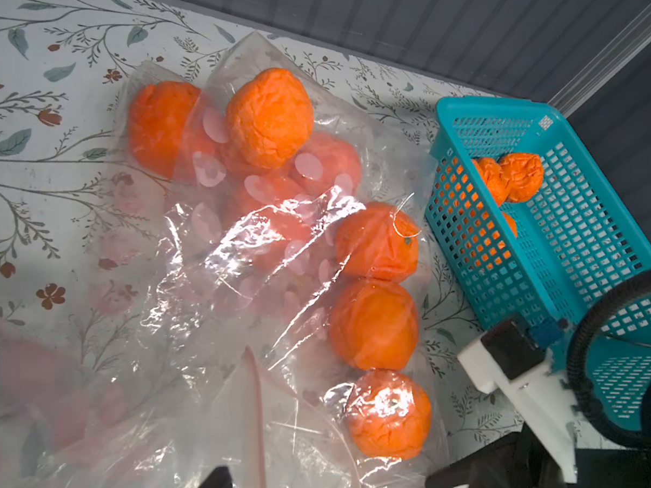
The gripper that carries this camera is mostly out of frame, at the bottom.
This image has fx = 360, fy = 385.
As shown by the wrist cam, the gripper reaches the orange seen at 271,107 in aim by moving up.
To reach the orange seen at 271,107, the hand has to go left.
The approach-axis offset between the TCP and the orange seen at 271,107 is eight inches.
